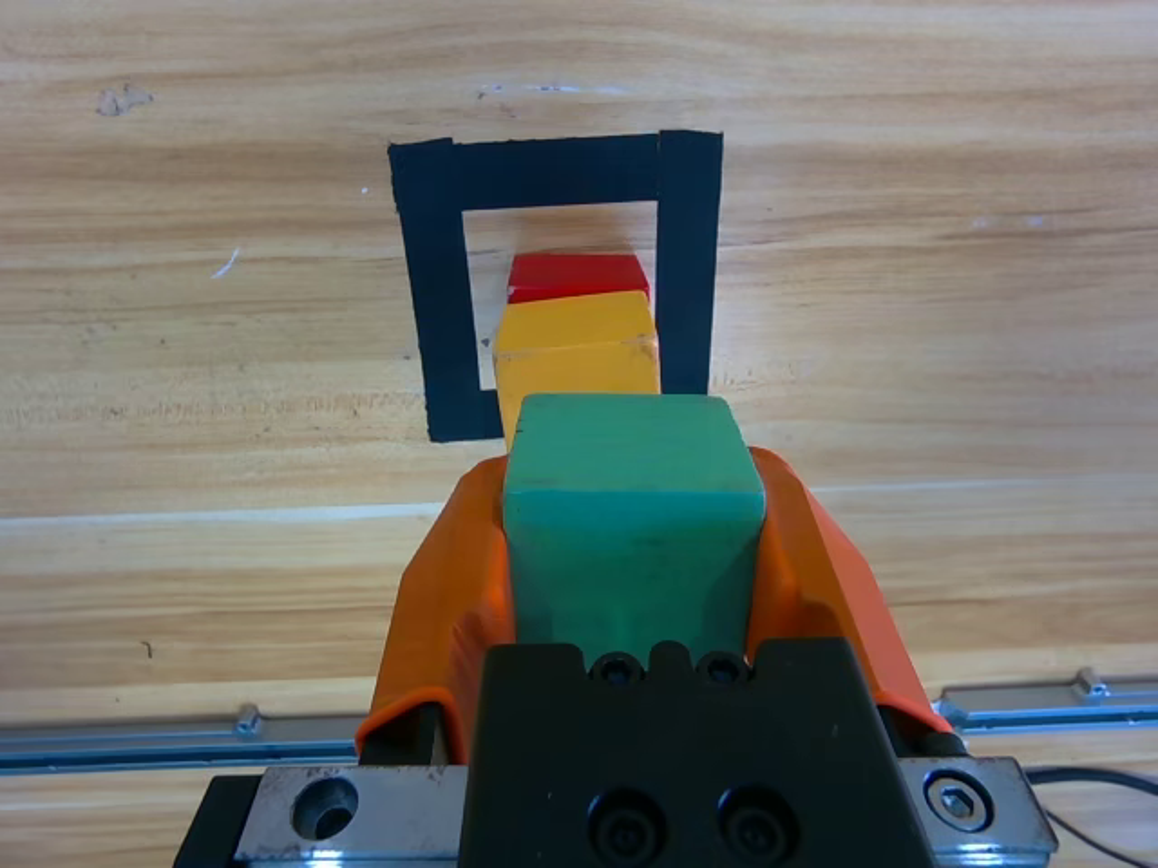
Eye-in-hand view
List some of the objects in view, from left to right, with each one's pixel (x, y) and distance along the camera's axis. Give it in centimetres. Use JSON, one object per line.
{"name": "black tape square", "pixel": [435, 181], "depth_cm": 22.2}
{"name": "red block", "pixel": [534, 277], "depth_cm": 20.9}
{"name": "yellow block", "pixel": [607, 342], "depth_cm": 16.5}
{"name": "metal rail", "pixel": [1086, 702], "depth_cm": 32.3}

